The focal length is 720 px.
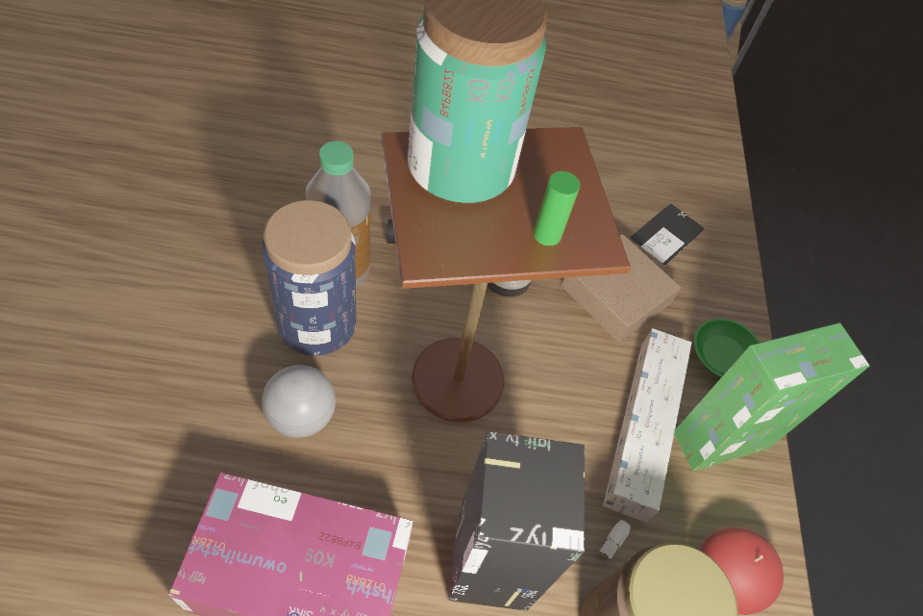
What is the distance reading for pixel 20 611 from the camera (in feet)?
1.895

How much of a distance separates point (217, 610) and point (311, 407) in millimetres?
176

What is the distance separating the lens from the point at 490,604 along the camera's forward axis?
61.5 cm

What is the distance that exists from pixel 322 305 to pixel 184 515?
0.219 metres

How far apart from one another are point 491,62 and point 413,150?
3.93 inches

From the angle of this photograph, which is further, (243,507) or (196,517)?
(196,517)

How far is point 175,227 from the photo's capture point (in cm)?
80.0

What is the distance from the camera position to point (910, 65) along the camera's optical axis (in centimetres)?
233.0

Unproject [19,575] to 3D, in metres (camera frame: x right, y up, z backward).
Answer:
(-0.363, -0.219, -0.592)

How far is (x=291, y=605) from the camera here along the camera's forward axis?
539 millimetres

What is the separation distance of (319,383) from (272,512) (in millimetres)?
123

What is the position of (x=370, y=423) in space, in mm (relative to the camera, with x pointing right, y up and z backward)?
(-88, -112, -700)

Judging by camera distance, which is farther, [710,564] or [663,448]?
[663,448]

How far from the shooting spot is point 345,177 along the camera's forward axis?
2.172ft

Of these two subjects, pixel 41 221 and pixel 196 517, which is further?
pixel 41 221

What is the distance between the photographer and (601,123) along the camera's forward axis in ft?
3.191

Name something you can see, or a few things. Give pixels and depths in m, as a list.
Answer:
- cylinder (556, 208): 0.453 m

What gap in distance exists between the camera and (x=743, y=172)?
952mm
